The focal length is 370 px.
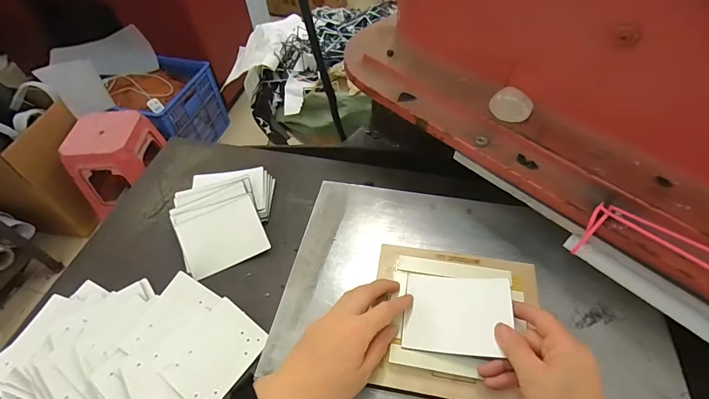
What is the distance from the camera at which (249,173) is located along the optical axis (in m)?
0.565

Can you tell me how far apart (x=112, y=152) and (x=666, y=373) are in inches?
67.27

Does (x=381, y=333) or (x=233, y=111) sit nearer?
(x=381, y=333)

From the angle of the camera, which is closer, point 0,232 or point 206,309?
point 206,309

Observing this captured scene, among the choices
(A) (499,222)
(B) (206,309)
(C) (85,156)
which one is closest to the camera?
(B) (206,309)

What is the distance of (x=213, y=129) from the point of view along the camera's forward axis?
6.948 feet

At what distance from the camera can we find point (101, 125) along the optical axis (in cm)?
152.8

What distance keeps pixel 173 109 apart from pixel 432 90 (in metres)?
1.670

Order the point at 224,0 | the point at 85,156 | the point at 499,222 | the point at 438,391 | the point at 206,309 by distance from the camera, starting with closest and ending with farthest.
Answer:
the point at 438,391 → the point at 206,309 → the point at 499,222 → the point at 85,156 → the point at 224,0

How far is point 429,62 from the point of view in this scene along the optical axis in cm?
52.6

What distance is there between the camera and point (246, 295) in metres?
0.470

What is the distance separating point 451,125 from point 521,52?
4.57 inches

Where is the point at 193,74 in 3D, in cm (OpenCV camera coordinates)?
(-81.9, -63.9, 187.7)

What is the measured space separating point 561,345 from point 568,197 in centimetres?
17.1

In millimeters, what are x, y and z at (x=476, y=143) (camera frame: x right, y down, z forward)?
(149, -68, 451)

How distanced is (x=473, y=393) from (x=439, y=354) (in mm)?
45

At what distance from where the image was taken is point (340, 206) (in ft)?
1.685

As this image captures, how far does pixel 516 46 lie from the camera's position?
0.447 meters

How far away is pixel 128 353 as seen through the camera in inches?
16.10

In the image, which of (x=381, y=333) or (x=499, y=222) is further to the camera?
(x=499, y=222)

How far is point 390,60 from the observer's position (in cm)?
54.4

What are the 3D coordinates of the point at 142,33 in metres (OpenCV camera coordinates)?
(-1.097, -0.861, 1.903)

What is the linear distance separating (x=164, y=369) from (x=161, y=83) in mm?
2000
